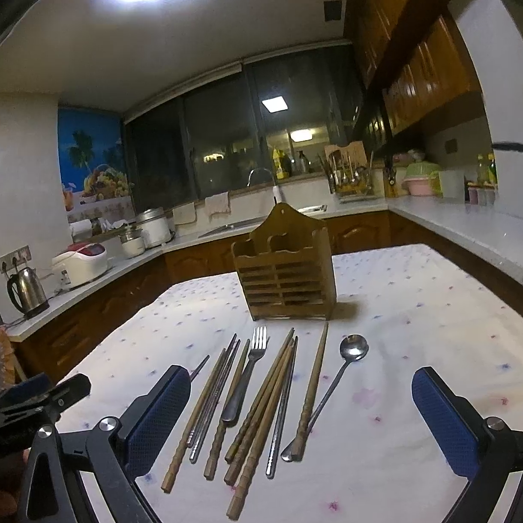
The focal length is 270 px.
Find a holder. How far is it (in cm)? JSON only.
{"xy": [284, 275], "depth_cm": 39.9}
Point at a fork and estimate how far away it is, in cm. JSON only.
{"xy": [248, 374], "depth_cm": 31.1}
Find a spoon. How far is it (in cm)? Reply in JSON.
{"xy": [332, 393], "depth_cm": 25.5}
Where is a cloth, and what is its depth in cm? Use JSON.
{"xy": [445, 323], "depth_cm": 31.5}
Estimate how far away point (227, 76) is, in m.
1.650
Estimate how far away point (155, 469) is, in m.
0.181
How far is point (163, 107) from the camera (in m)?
1.780
